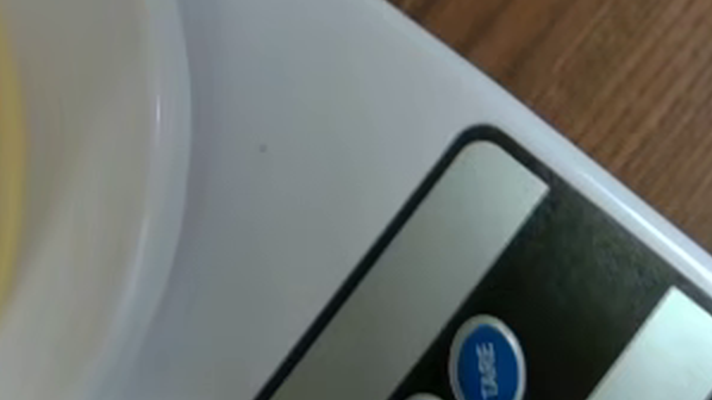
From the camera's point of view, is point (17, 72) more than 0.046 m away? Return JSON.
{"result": true}
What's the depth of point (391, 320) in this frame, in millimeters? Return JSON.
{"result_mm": 112}
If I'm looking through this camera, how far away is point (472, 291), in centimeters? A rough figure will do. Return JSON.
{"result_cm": 11}
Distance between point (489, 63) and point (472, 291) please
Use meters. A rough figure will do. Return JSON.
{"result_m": 0.04}
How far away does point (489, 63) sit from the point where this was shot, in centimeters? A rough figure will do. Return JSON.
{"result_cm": 14}
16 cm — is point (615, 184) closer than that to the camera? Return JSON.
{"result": true}
